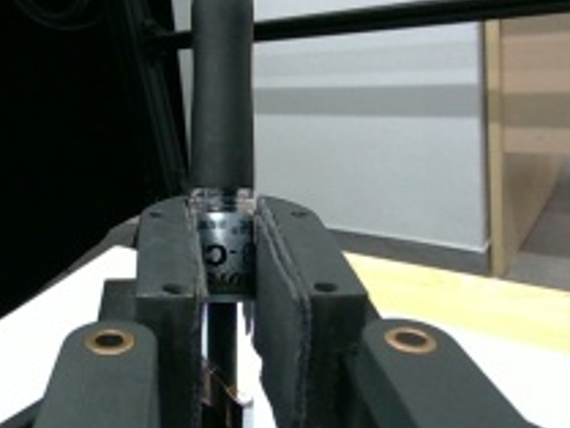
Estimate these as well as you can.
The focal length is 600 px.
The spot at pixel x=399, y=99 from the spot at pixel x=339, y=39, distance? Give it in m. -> 0.200 meters
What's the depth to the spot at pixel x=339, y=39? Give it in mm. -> 1453 millimeters
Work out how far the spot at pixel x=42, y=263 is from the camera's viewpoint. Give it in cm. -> 138.8 centimeters
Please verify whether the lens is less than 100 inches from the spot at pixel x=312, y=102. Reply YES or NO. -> YES
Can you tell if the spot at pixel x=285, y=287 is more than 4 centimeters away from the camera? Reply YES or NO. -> YES
